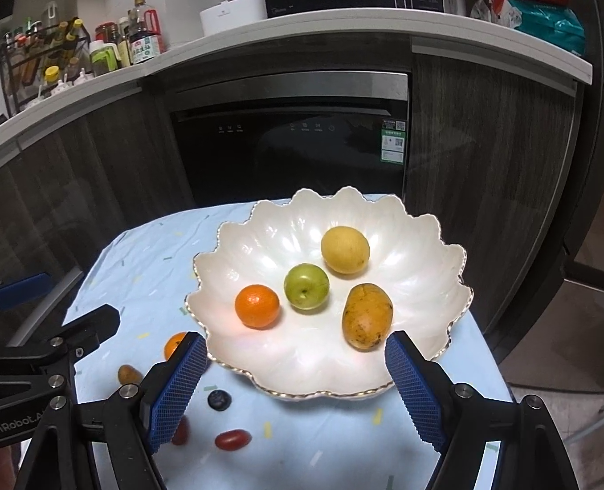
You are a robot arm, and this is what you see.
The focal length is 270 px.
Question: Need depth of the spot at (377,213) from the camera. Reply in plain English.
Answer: In camera coordinates, the spot at (377,213) has a depth of 35.1cm.

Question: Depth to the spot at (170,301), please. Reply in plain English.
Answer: The spot at (170,301) has a depth from the camera of 32.5cm.

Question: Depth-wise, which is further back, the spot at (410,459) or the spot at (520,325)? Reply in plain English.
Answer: Of the spot at (410,459) and the spot at (520,325), the one sitting further away is the spot at (520,325).

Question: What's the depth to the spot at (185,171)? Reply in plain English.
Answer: The camera is separated from the spot at (185,171) by 72.7cm.

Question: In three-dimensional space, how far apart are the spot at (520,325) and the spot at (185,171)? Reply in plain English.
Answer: The spot at (520,325) and the spot at (185,171) sit about 96.4cm from each other.

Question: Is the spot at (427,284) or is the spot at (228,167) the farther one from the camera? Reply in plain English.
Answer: Of the spot at (427,284) and the spot at (228,167), the one with the larger depth is the spot at (228,167).

